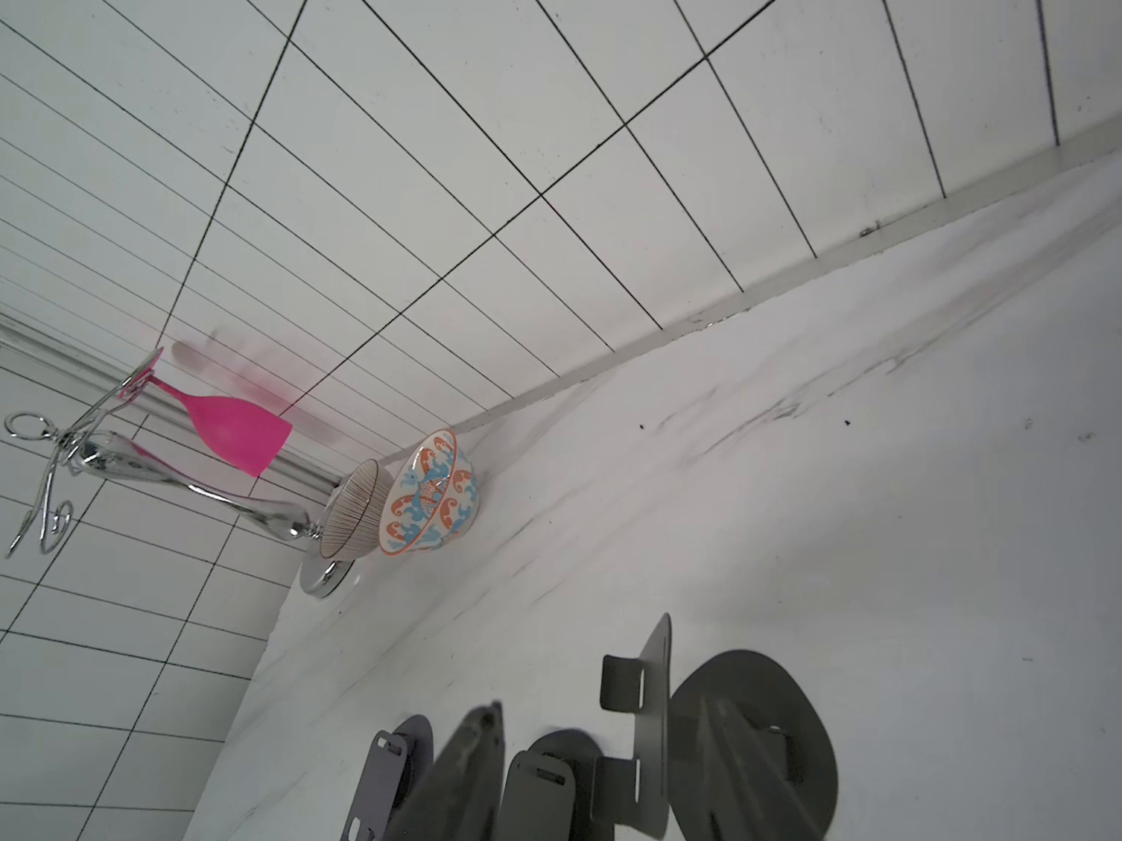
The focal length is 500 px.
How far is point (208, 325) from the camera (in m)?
0.583
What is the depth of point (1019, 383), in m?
0.225
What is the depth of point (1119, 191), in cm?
23.2
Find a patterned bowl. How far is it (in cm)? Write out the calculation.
Position in the image: (445, 510)
Opposite edges: (416, 551), (455, 435)
Size in pixels = sqrt((455 - 416)^2 + (551 - 435)^2) = 122 px
Physical size: about 11.3 cm
Distance = focal length * physical size / size in pixels = 500 * 11.3 / 122 = 46.3 cm
